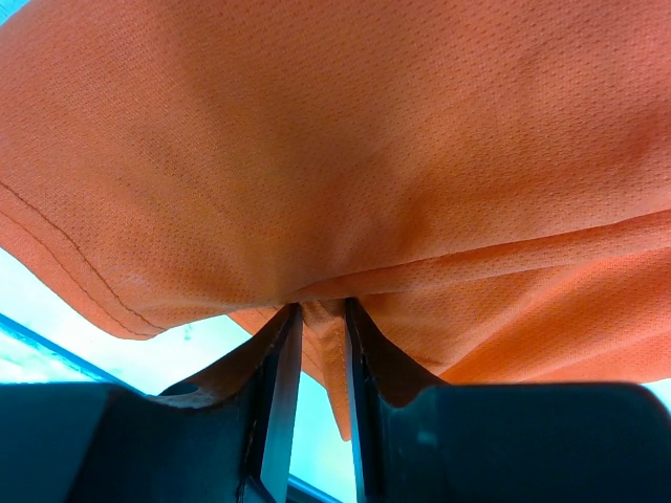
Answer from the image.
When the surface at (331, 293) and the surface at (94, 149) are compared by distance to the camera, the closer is the surface at (94, 149).
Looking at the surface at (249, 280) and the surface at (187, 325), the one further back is the surface at (187, 325).
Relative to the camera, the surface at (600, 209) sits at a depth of 0.092 m.
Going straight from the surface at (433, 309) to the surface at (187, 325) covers 0.102 m.
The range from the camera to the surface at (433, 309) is 0.134 m.
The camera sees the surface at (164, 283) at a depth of 0.113 m.
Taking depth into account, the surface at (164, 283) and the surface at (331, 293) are 0.048 m apart.
